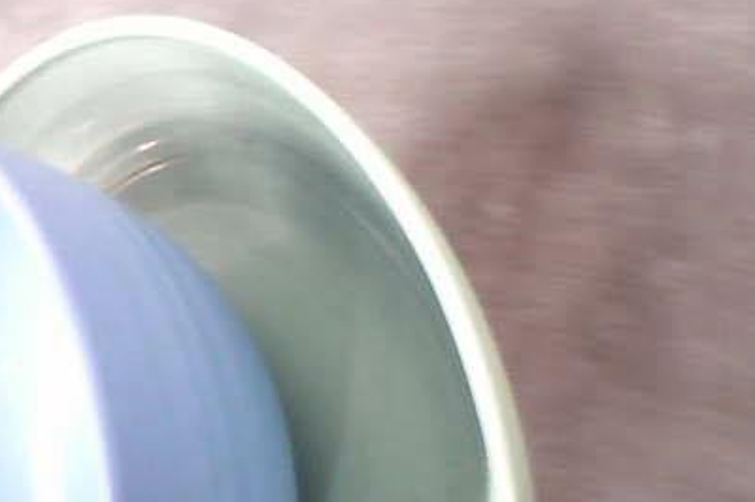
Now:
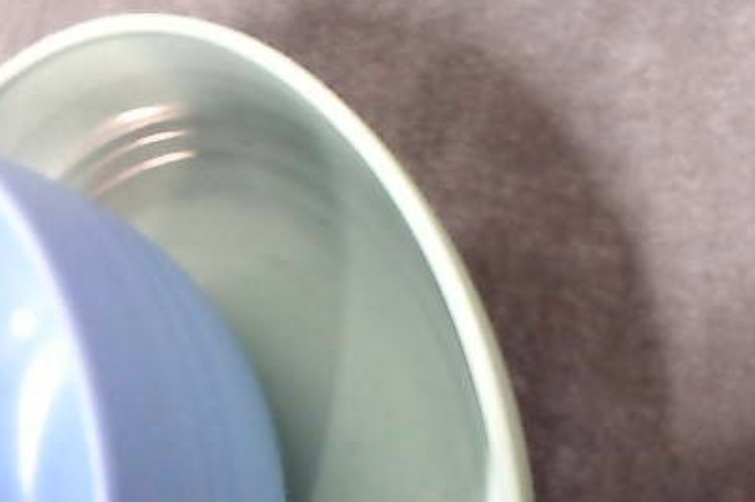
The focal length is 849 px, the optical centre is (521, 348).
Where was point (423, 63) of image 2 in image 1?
hidden
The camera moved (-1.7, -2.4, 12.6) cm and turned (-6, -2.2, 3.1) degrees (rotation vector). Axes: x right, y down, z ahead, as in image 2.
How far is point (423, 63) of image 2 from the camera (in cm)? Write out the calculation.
Same point in image 1: hidden, so can't triangulate
Depth by eye ≈ 16.7 cm
